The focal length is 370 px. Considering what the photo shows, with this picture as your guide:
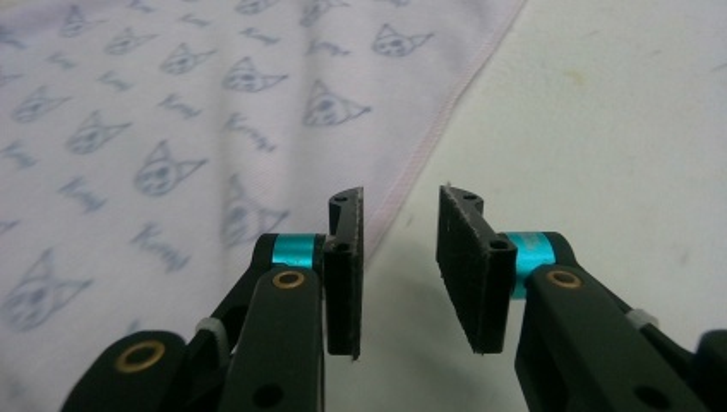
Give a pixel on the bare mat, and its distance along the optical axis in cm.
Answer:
[618,129], 13.7 cm

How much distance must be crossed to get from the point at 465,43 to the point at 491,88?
0.113 feet

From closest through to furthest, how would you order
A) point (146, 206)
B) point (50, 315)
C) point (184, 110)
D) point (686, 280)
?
point (686, 280), point (50, 315), point (146, 206), point (184, 110)

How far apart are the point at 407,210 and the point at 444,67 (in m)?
0.079

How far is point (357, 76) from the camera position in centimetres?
17.5

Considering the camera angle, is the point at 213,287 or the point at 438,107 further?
the point at 438,107

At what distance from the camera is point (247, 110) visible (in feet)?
0.567

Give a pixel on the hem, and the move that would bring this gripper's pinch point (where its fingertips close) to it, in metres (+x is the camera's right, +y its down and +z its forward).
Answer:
(429, 141), offset (0.017, -0.032, 0.034)

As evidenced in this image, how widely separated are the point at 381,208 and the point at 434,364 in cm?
5.4

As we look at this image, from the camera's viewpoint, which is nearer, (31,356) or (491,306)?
(491,306)

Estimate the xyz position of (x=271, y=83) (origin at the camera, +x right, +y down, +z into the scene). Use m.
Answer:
(-0.045, -0.060, 0.182)

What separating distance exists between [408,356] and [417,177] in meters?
0.063

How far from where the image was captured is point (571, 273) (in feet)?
0.222

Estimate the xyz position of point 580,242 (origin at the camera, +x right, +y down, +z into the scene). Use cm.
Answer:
(6.7, 1.2, 11.5)

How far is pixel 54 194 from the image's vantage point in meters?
0.159

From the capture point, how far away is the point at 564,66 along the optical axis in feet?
0.526

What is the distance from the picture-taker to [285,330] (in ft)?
0.185

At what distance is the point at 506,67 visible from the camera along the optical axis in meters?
0.164

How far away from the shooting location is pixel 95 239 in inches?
5.57
